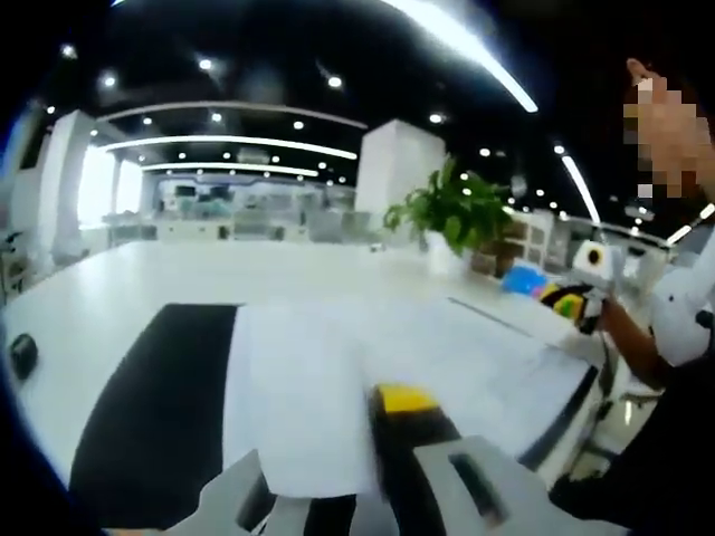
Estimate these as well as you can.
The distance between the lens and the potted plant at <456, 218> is 0.59 m.
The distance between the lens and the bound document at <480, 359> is 0.23 m.
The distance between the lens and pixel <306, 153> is 4.77 m.
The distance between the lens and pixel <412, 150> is 3.33 m.
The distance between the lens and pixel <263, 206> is 4.69 m.
